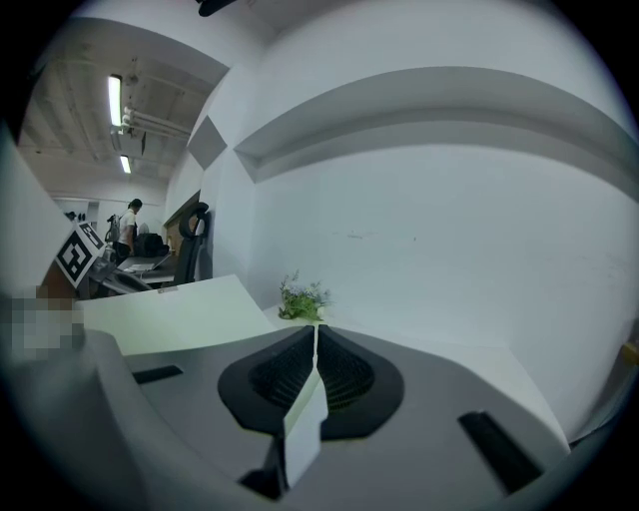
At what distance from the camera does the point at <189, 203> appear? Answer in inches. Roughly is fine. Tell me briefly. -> Roughly 52in.
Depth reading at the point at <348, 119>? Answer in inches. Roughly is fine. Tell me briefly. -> About 18in.
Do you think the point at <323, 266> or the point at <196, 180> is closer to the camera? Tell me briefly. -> Closer: the point at <323, 266>
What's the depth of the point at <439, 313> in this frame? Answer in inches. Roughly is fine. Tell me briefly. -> About 13in.
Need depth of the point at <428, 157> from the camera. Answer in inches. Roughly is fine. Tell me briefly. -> 13in, roughly.
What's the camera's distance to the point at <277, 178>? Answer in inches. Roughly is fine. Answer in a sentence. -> The depth is 26in.
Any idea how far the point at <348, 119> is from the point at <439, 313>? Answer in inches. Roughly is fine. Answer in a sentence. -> The distance is about 28in.
